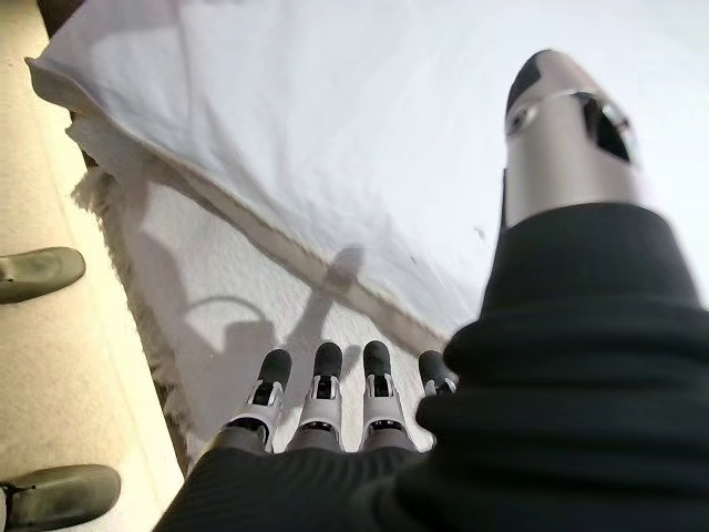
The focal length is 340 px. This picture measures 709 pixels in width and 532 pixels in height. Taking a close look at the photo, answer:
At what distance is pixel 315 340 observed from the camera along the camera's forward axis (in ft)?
0.80

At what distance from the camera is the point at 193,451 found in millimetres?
237

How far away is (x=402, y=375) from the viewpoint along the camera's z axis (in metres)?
0.23

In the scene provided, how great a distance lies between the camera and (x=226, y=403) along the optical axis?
0.796 feet

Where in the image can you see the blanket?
(211, 298)
